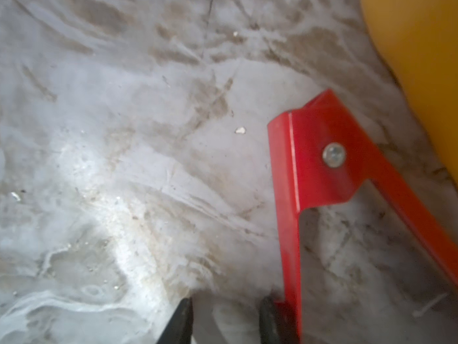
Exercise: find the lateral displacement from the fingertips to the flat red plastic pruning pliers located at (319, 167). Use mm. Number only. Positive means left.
-27

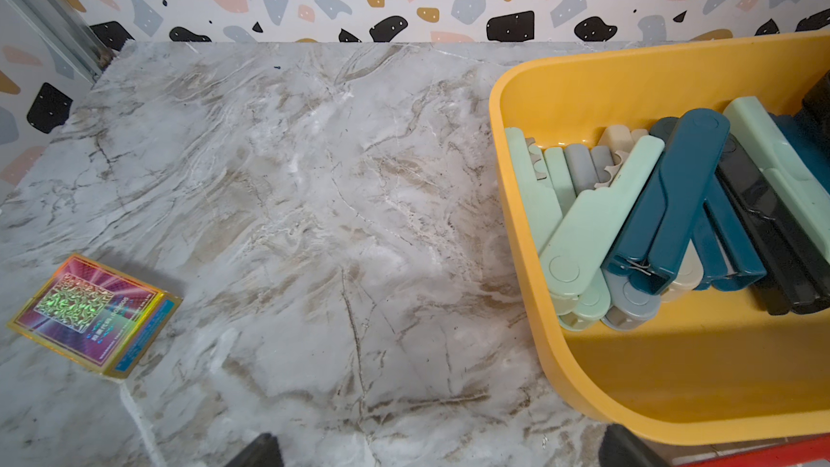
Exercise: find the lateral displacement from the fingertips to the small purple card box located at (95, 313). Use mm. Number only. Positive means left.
235

